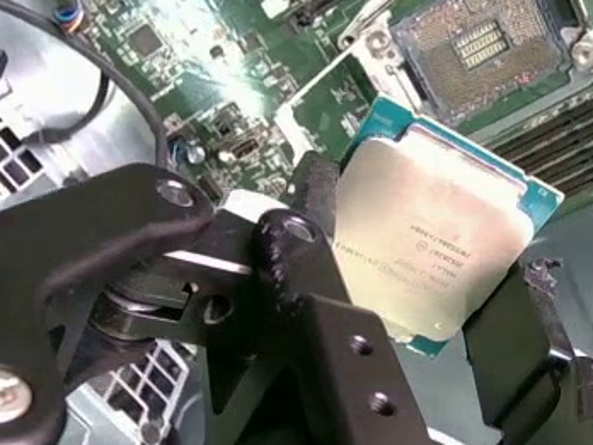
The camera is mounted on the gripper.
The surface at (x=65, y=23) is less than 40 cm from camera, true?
yes
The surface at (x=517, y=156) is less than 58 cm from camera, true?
yes
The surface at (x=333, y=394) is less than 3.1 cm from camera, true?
no
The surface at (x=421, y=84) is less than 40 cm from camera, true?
yes
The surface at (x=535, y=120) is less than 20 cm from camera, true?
no
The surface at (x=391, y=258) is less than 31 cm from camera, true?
yes
